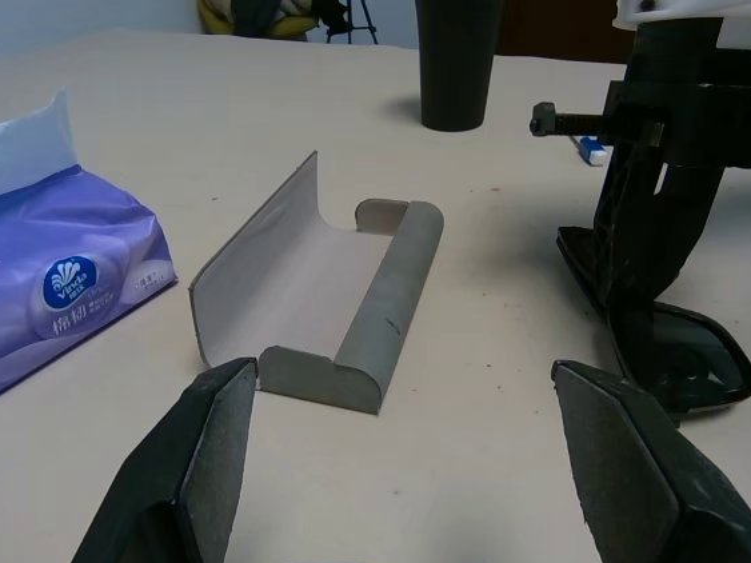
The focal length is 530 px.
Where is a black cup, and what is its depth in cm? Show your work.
Position in the image: (456, 30)
Edge pixels: (420, 66), (491, 66)
Span in the image = 491 - 420 = 71 px
Real span ≈ 6.2 cm
Distance = focal length * real span / span in the image = 530 * 6.2 / 71 = 46.3 cm
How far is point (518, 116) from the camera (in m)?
0.511
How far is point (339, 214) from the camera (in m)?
0.369
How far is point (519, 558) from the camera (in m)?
0.172
